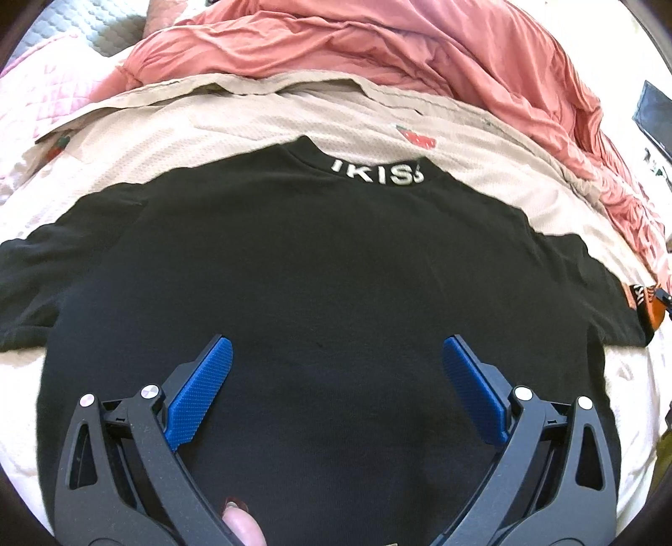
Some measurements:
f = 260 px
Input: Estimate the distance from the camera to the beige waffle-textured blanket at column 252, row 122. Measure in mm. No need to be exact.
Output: About 264 millimeters
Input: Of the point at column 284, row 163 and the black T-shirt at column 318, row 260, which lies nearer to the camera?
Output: The black T-shirt at column 318, row 260
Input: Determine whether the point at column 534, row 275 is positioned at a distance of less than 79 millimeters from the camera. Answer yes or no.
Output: No
